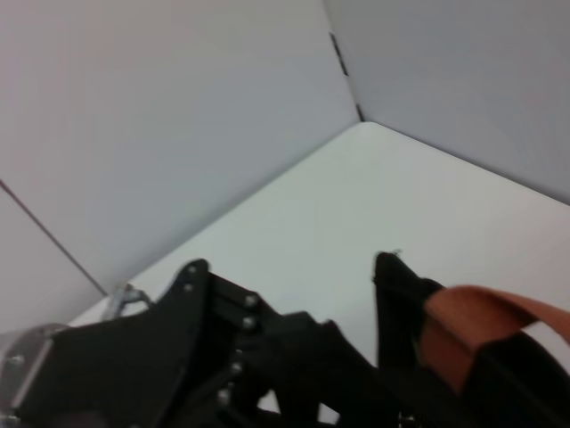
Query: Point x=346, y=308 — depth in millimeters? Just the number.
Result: 479
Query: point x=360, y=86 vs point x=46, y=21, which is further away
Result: point x=360, y=86
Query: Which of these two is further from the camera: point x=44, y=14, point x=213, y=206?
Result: point x=213, y=206
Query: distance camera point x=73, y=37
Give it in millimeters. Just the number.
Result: 546
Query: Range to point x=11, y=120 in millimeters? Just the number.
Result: 548
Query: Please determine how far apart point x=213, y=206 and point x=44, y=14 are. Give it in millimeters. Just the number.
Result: 285
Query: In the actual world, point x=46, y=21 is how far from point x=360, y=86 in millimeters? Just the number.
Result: 371
